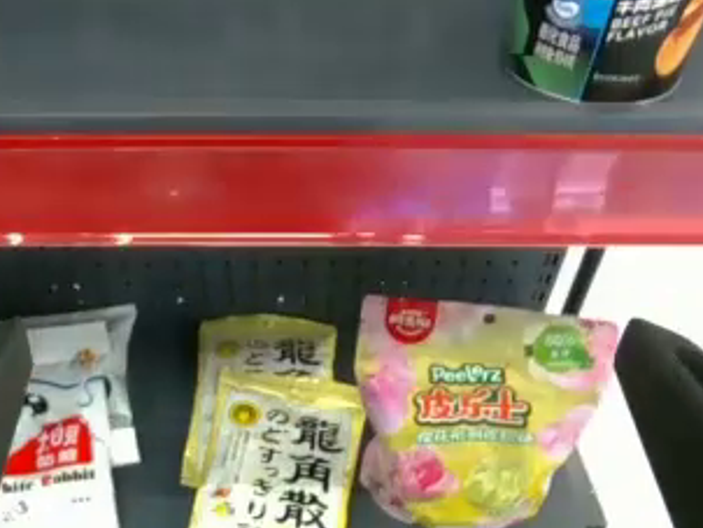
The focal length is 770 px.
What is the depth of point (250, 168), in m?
0.263
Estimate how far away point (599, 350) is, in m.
0.504
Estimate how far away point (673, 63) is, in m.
0.262
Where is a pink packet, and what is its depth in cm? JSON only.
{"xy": [478, 408], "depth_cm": 54.6}
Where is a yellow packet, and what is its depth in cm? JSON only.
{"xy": [275, 457], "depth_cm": 63.8}
